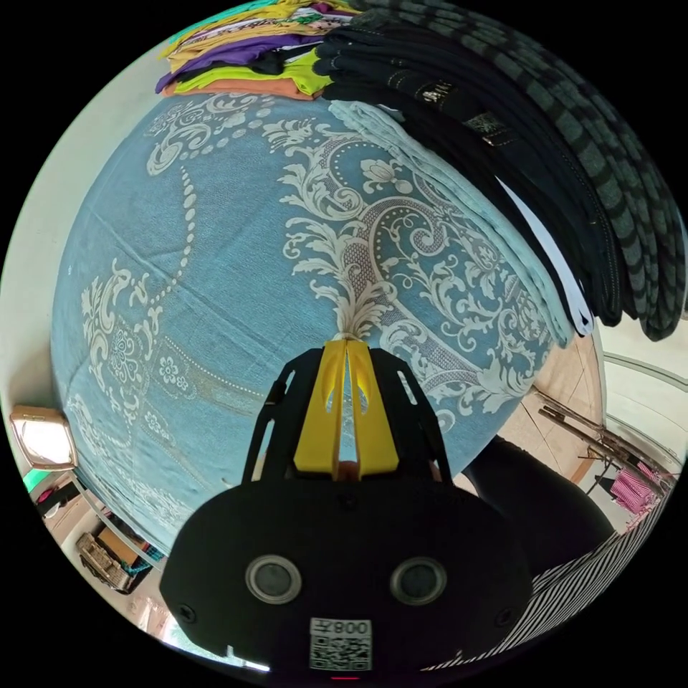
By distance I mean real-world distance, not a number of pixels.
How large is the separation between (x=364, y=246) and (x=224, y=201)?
8.66 inches

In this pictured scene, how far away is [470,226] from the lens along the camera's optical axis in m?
0.226

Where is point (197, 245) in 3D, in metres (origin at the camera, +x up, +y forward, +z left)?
(0.155, 0.225, 0.221)

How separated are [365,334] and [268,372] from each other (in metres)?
0.139

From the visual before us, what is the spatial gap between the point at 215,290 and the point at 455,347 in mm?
344

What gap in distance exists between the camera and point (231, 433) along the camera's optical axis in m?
0.278

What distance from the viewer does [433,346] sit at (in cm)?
25.5

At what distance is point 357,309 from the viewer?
247 millimetres

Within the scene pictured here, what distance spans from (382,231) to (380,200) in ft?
0.153

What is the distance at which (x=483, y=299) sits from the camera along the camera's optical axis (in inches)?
9.63

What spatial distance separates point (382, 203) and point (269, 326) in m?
0.220

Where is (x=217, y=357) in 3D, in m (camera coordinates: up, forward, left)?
(-0.011, 0.256, 0.186)

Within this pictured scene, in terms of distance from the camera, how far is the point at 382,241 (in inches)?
9.12

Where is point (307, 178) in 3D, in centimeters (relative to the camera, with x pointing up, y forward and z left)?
(23.4, 21.2, 5.3)

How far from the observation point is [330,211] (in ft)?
0.732

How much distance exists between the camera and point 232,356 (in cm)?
25.6

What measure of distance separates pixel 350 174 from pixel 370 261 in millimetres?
133

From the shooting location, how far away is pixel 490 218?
20.2 cm
